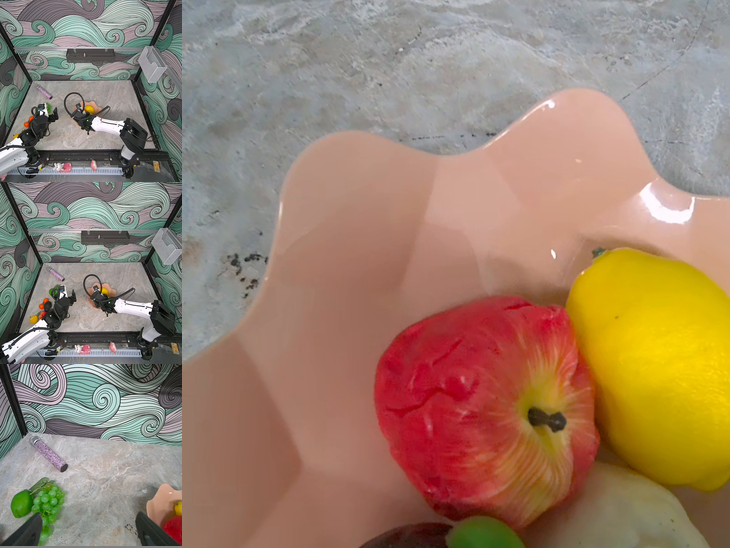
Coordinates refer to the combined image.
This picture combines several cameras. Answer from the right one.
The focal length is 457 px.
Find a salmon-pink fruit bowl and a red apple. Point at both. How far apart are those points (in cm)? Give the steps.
Salmon-pink fruit bowl: at (263, 428), depth ≈ 14.1 cm
Red apple: at (474, 406), depth ≈ 12.1 cm
Offset in the image plane ≈ 6.7 cm
Depth offset = 14.1 − 12.1 = 2.0 cm
Straight-line distance = √(offset in the image plane² + depth offset²) = √(6.7² + 2.0²) = 7.0 cm
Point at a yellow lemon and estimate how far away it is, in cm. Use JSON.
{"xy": [670, 365], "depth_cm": 14.7}
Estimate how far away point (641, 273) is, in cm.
16.1
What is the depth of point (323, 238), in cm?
14.9
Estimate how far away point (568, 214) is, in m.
0.186
